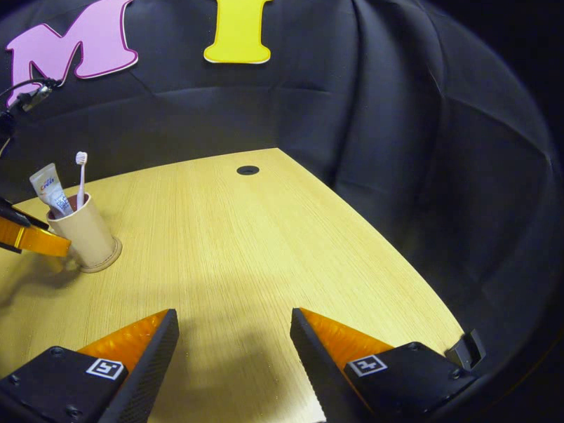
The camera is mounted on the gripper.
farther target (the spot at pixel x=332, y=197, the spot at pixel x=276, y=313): spot at pixel x=332, y=197
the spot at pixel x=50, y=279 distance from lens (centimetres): 20
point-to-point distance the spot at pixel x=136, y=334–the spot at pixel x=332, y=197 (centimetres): 42
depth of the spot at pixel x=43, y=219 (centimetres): 30
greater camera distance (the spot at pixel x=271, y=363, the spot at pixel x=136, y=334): spot at pixel x=271, y=363
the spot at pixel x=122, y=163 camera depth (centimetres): 48
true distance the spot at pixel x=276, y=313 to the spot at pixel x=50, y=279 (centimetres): 36
